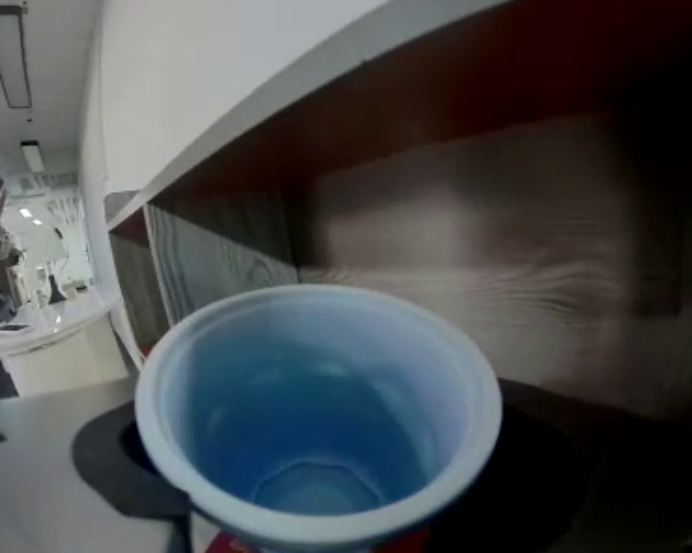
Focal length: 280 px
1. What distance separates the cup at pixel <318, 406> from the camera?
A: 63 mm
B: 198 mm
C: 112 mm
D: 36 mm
C
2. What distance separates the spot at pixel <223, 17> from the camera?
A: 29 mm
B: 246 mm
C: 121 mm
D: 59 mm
B
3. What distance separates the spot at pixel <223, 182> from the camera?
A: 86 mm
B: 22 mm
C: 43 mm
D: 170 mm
D
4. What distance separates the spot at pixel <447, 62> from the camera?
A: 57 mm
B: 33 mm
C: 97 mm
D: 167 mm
A
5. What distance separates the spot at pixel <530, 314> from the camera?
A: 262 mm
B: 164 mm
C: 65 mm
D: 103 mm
B
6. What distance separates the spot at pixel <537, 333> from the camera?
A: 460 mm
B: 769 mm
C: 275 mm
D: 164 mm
D
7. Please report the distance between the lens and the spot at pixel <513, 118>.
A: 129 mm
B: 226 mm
A
